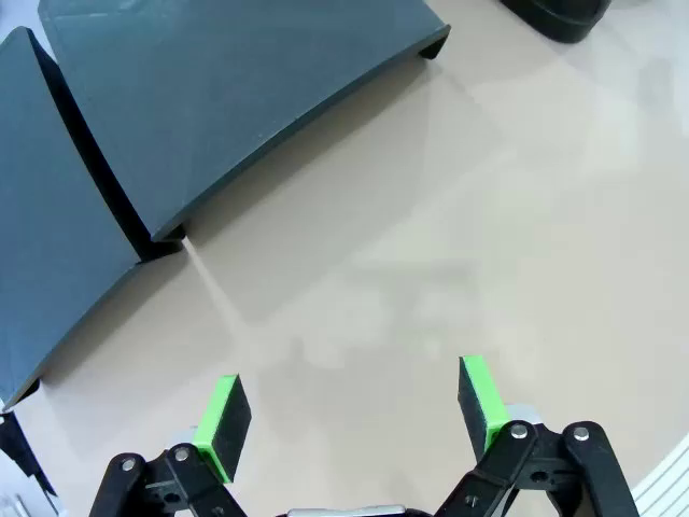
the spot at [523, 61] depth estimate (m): 0.245
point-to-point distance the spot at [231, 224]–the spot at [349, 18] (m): 0.157
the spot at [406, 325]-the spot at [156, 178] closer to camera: spot at [156, 178]
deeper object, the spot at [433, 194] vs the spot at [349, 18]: spot at [433, 194]
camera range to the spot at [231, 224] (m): 0.266
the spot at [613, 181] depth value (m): 0.228
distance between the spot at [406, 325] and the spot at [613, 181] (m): 0.180
